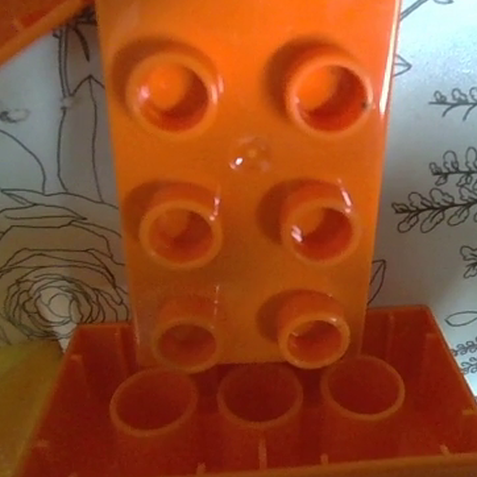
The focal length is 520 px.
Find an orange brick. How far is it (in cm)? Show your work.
Location: (258, 436)
Edges: (49, 397), (473, 397)
Size in pixels = 473 - 49 = 424 px
True size ≈ 6.2 cm
Depth = focal length * true size / size in pixels = 520 * 6.2 / 424 = 7.6 cm
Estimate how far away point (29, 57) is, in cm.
7.1
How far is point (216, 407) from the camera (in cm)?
7.7
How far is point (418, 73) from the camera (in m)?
0.076
